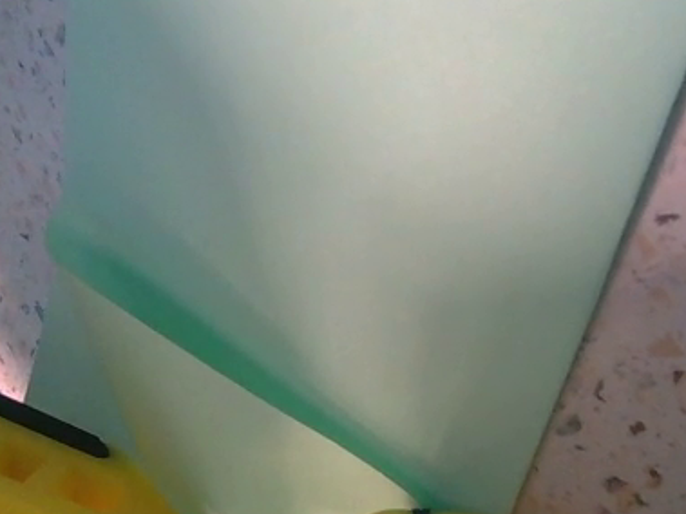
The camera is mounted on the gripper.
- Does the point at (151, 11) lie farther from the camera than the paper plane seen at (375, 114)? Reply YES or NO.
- YES.
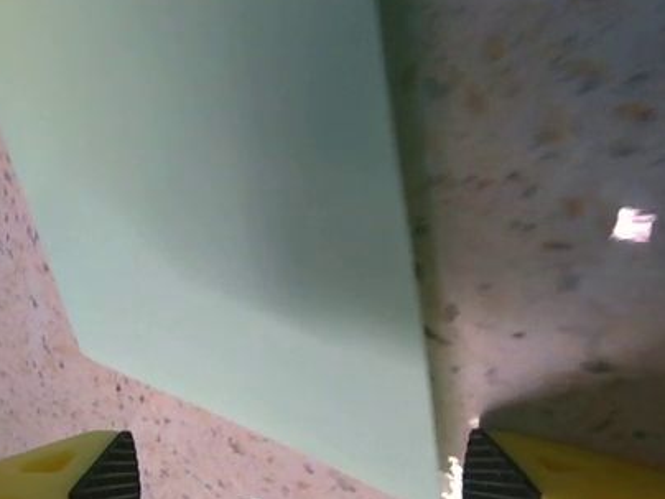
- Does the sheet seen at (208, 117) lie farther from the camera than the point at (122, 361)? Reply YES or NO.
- NO.
